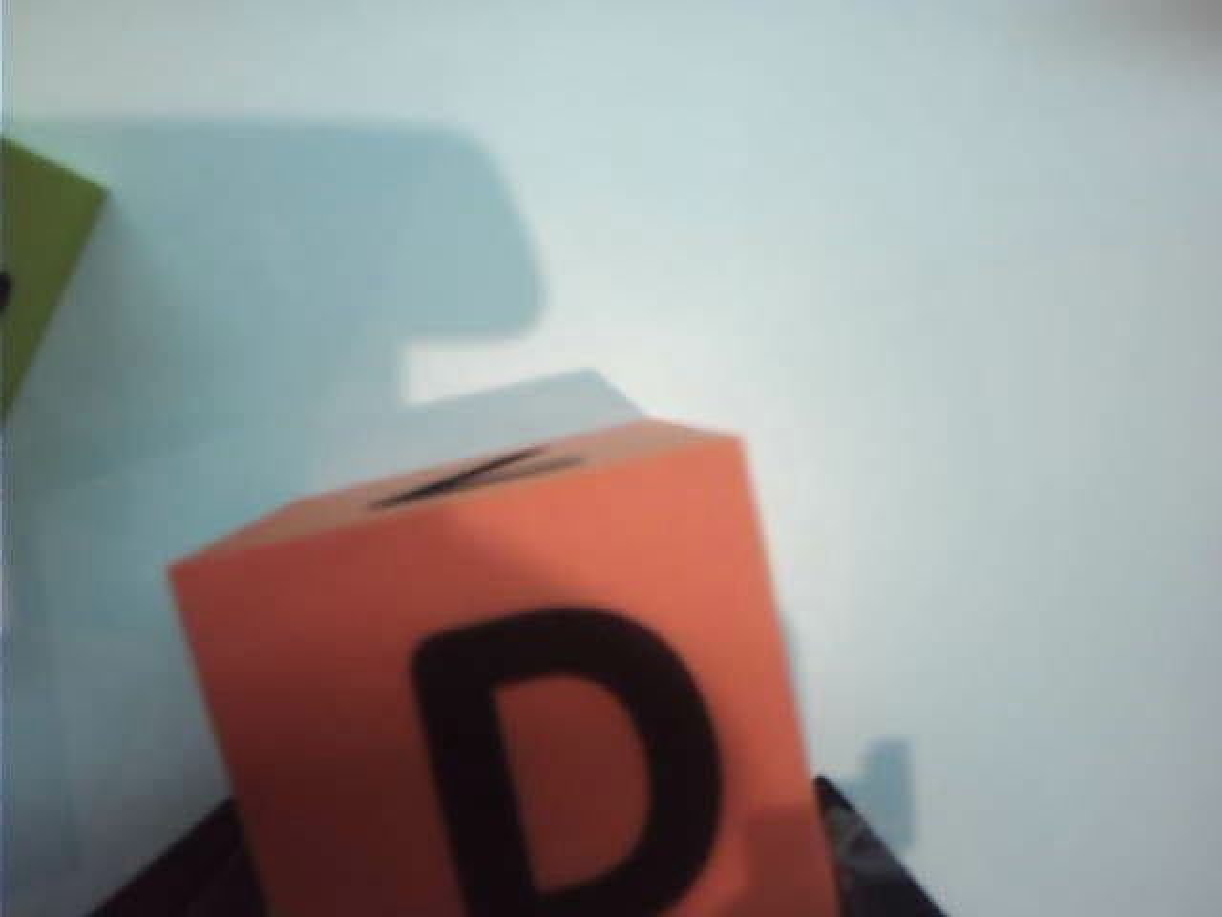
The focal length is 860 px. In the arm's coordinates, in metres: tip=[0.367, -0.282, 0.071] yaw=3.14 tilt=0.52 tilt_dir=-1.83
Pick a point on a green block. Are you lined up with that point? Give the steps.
Green block: pixel (52, 205)
Where the gripper would land: (542, 808)
Error right in the image ≈ -0.058 m
Error up in the image ≈ 0.067 m
Image right, in the arm's axes = (cos(yaw), sin(yaw)) = (cos(3.14), sin(3.14)) = (-1.000, 0.002)
Image up, in the arm's axes = (-sin(yaw), cos(yaw)) = (-0.002, -1.000)
Move = error right · image right + error up · image up = -0.058 · (-1.000, 0.002) + 0.067 · (-0.002, -1.000) = (0.058, -0.067) m
Goal = tip + move = (0.367, -0.282) + (0.058, -0.067) = (0.425, -0.349) m
Length of the move = √(0.058² + (-0.067)²) = 0.089 m
Lined up (within 0.02 m)? 0.089 ≥ 0.02, so no
